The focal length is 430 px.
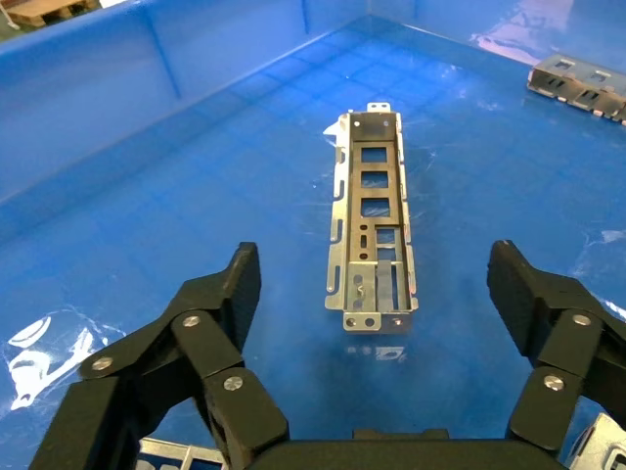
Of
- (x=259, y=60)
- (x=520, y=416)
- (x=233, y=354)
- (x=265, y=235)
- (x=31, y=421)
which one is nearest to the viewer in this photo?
(x=520, y=416)

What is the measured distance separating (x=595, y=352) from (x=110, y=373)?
11.0cm

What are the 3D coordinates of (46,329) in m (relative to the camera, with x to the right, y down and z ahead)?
(-0.119, 0.042, 0.199)

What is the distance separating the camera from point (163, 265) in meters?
0.215

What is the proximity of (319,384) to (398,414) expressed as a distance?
0.033 meters

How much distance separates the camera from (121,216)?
0.240m

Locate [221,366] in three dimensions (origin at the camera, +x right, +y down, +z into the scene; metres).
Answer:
(-0.020, 0.029, 0.095)

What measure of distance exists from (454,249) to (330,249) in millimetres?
62

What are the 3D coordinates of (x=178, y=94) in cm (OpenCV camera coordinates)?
(-9.1, -9.6, 30.1)

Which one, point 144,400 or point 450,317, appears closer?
point 144,400

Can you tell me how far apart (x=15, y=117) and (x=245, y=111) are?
129 mm

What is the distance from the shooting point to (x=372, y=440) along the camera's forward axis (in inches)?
2.81

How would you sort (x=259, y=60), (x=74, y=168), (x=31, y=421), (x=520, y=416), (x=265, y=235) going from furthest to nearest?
(x=259, y=60)
(x=74, y=168)
(x=265, y=235)
(x=31, y=421)
(x=520, y=416)

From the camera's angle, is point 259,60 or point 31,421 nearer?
point 31,421

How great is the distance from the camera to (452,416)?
15.5cm

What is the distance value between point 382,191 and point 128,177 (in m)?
0.150

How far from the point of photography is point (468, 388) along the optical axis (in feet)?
0.527

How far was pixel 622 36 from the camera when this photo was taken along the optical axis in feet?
0.822

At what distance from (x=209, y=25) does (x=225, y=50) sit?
0.019 metres

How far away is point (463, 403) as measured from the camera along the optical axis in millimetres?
157

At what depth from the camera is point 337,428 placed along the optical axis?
0.517ft

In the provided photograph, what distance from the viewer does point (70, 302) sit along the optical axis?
0.208 meters

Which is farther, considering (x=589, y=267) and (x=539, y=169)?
(x=539, y=169)
